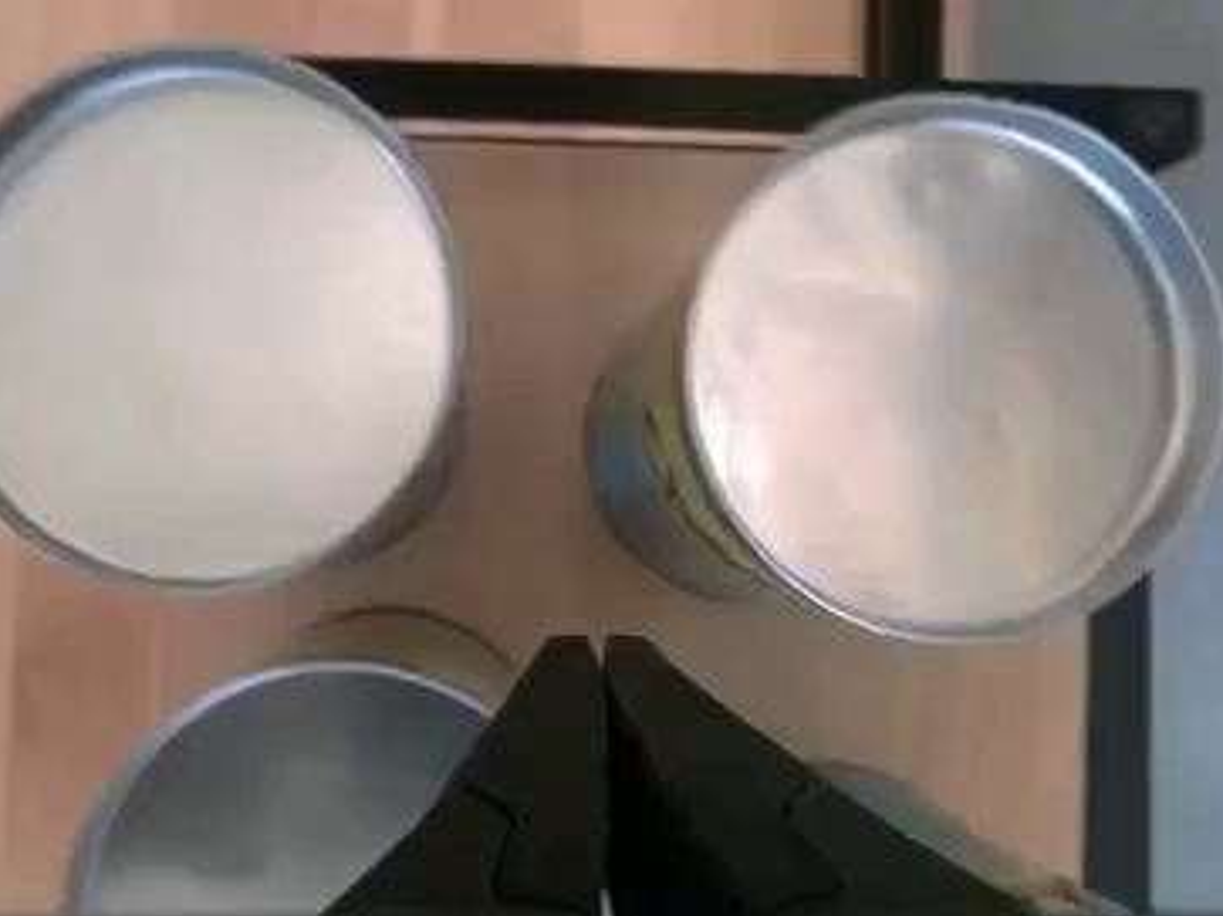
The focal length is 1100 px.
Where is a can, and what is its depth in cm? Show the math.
Pixel: (190, 302)
Edges: (190, 49), (190, 589)
Size in pixels = 589 − 49 = 540 px
Real size ≈ 6.9 cm
Depth = focal length × real size ÷ size in pixels = 1100 × 6.9 ÷ 540 = 14.1 cm
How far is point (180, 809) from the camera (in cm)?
13.7
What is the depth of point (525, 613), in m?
0.232
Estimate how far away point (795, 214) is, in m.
0.138
